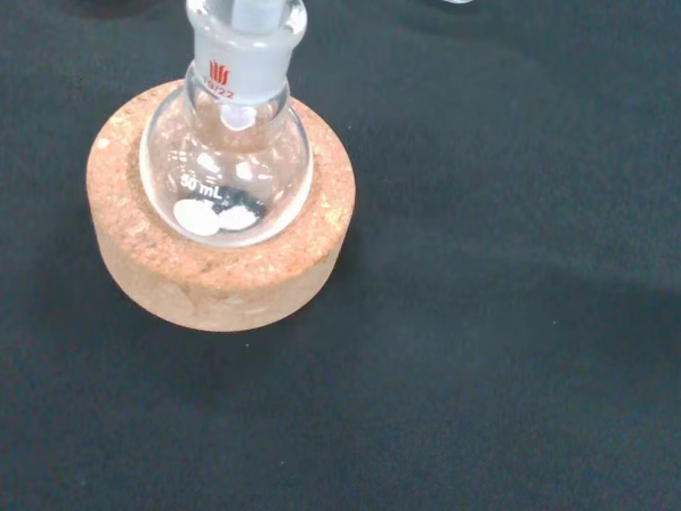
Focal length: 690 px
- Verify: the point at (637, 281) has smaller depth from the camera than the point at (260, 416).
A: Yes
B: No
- B
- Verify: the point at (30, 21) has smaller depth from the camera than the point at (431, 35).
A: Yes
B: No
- A
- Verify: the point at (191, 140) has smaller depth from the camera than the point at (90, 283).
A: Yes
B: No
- A
